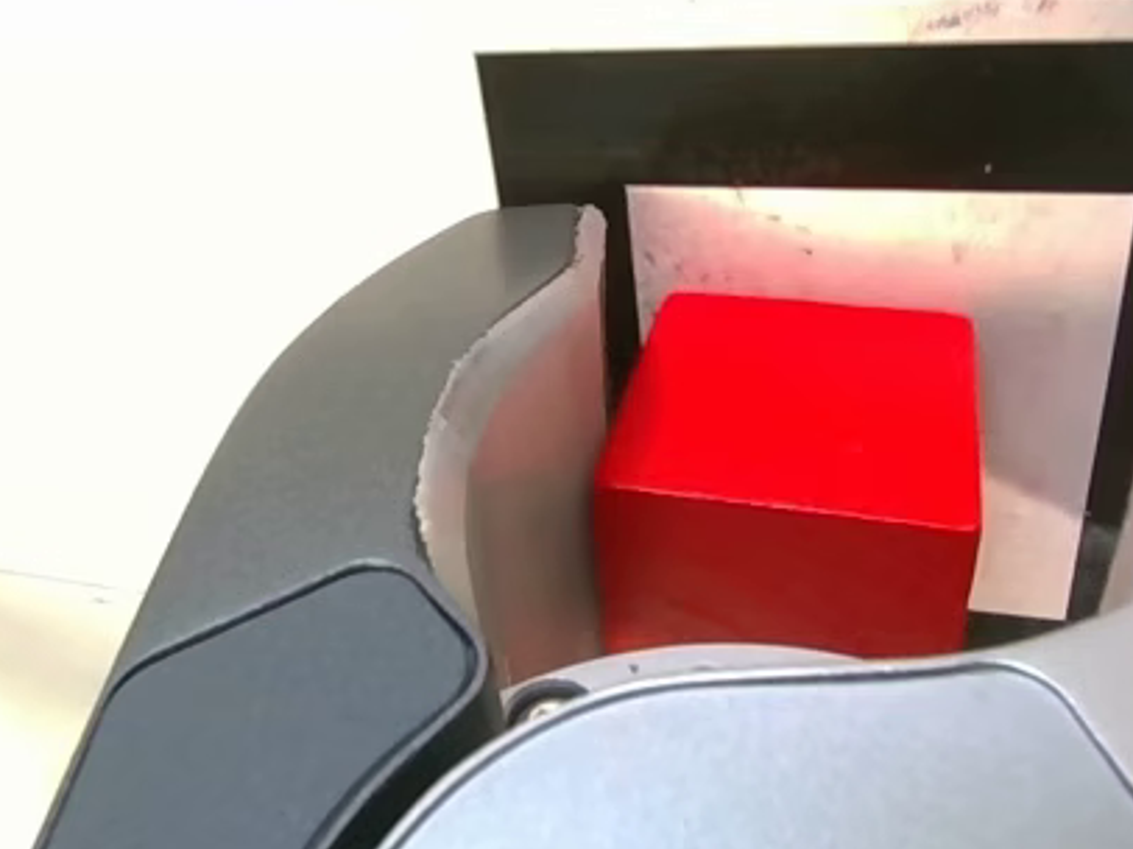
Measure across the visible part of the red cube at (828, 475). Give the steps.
Actual span ~ 4.0 cm
Edges: (598, 470), (978, 479)
Span in pixels = sqrt((978 - 598)**2 + (479 - 470)**2) = 380 px
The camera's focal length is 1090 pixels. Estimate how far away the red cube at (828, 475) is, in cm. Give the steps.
Distance = focal length * actual span / span in pixels = 1090 * 4.0 / 380 = 11.5 cm
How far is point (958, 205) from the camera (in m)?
0.132
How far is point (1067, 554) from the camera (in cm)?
15.5
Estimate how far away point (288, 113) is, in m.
0.150
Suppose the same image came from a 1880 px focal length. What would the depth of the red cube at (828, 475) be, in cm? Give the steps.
Distance = focal length * actual span / span in pixels = 1880 * 4.0 / 380 = 19.8 cm
